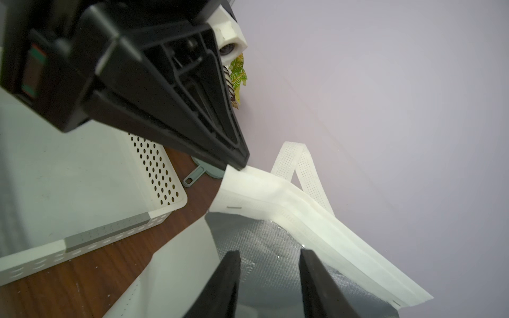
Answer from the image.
How far is it, along the gripper's heading, from the fingertips to the white basket seen at column 85, row 189? Use cm.

I'd say 18.5 cm.

Is the white basket seen at column 85, row 189 right of the gripper or left of it?

For the white basket seen at column 85, row 189, it's left.

